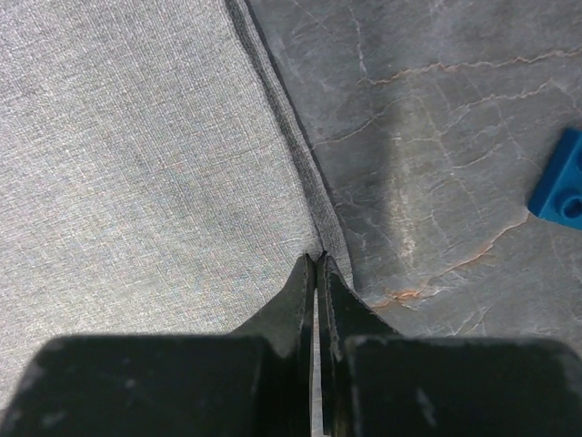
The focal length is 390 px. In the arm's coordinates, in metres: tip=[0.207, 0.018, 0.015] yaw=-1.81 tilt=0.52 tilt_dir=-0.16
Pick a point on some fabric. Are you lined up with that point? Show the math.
Fabric: pixel (135, 209)
Where the gripper would land: (318, 253)
Offset right in the picture ≈ -0.072 m
Offset up in the picture ≈ 0.017 m
Picture right, in the arm's axes = (cos(yaw), sin(yaw)) = (cos(-1.81), sin(-1.81)) = (-0.237, -0.972)
Picture up, in the arm's axes = (-sin(yaw), cos(yaw)) = (0.972, -0.237)
Move = offset right × picture right + offset up × picture up = -0.072 × (-0.237, -0.972) + 0.017 × (0.972, -0.237) = (0.034, 0.066) m
Target = tip + move = (0.207, 0.018) + (0.034, 0.066) = (0.241, 0.084) m
Length of the move = √(0.034² + 0.066²) = 0.074 m
Lined up (within 0.02 m)? 0.074 ≥ 0.02, so no
